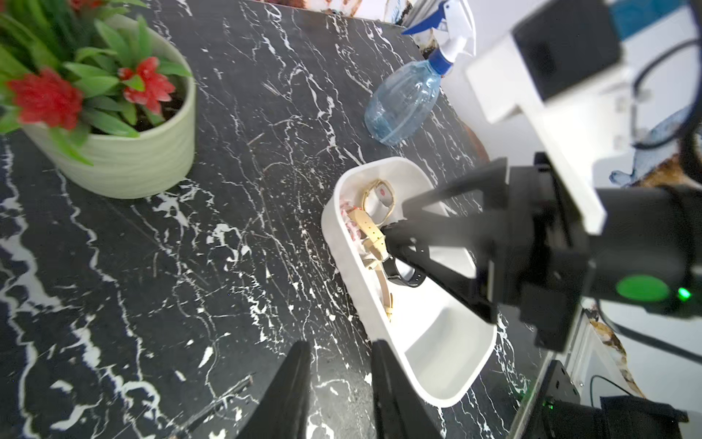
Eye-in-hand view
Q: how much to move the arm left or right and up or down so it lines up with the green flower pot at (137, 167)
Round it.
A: 15cm to the left, 4cm up
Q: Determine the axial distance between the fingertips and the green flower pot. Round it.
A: Roughly 11cm
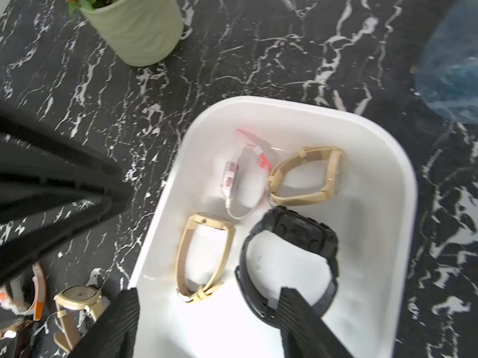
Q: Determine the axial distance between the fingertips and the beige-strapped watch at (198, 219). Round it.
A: Roughly 11cm
